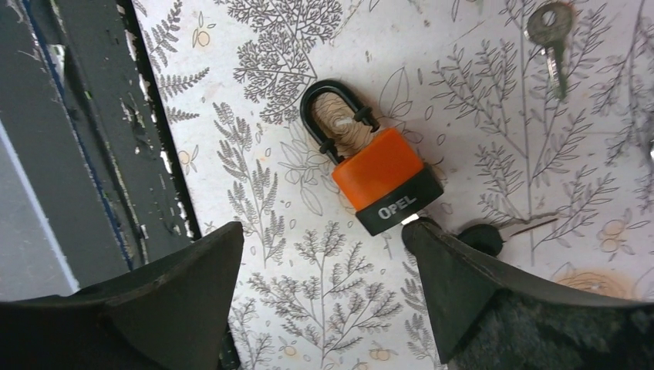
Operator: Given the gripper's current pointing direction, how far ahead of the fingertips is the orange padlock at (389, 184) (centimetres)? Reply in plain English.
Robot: The remaining forward travel before the fingers are even with the orange padlock at (389, 184) is 2.6 centimetres.
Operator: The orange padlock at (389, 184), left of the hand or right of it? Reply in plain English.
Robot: To bring the tool in line with the orange padlock at (389, 184), nudge it right.
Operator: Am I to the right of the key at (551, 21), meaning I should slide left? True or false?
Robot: false
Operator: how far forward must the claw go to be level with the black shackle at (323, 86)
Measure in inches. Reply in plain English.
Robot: Along the gripper's pointing direction, the black shackle at (323, 86) lies ahead of the fingertips by 2.9 inches.
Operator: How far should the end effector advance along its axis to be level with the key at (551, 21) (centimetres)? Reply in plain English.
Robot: To be level with the key at (551, 21), the gripper must still advance 7.2 centimetres.
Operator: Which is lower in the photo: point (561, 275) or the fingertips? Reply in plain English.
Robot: In the photo, point (561, 275) appears lower than the fingertips.
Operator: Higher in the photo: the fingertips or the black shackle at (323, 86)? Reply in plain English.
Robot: In the photo, the black shackle at (323, 86) appears higher than the fingertips.
